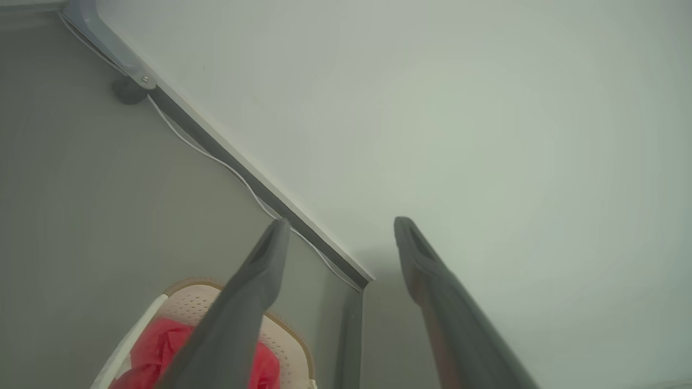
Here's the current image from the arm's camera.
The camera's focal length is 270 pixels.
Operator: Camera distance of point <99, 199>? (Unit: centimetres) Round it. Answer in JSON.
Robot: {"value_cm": 46}
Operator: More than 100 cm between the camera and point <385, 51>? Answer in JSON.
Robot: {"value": false}
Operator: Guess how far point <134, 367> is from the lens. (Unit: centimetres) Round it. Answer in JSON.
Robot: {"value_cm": 34}
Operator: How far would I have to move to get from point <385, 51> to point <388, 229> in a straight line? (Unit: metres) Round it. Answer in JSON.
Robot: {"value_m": 0.49}
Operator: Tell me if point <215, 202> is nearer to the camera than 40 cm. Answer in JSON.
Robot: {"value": false}
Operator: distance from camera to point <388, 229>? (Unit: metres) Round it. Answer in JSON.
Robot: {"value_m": 0.83}
